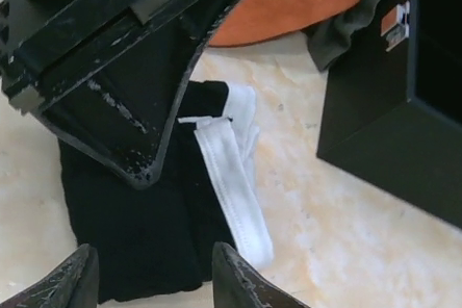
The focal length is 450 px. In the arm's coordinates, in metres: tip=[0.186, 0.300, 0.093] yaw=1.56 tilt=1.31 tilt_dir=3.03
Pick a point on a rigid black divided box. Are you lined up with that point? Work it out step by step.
Rigid black divided box: at (438, 127)
Going straight down, the gripper lands at: (95, 298)
Offset right in the picture ≈ 0.168 m
Offset up in the picture ≈ 0.094 m
Picture right, in the arm's axes = (cos(yaw), sin(yaw)) = (cos(1.56), sin(1.56)) = (0.011, 1.000)
Picture up, in the arm's axes = (-sin(yaw), cos(yaw)) = (-1.000, 0.011)
Move = offset right * picture right + offset up * picture up = 0.168 * (0.011, 1.000) + 0.094 * (-1.000, 0.011) = (-0.092, 0.169) m
Goal = tip + move = (0.186, 0.300) + (-0.092, 0.169) = (0.094, 0.469) m
Length of the move = sqrt((-0.092)^2 + 0.169^2) = 0.192 m
Lined up (within 0.02 m)? 0.192 >= 0.02, so no
